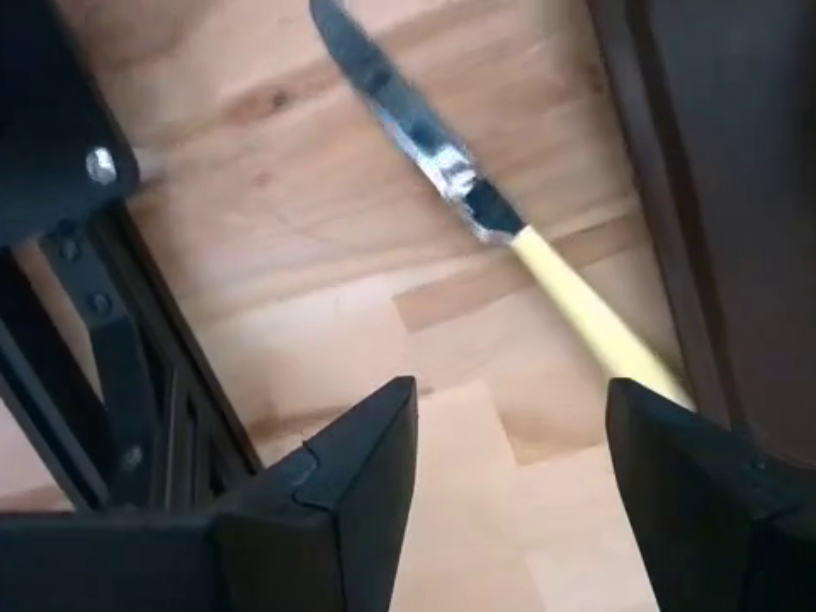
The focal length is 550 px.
(1) Moving the yellow handle which way, left or right, would make it less off-centre in the picture?
Solution: Left
(2) If I push the yellow handle from its right side, will it move toward the centre or away from the centre of the photo?
Solution: Toward the centre
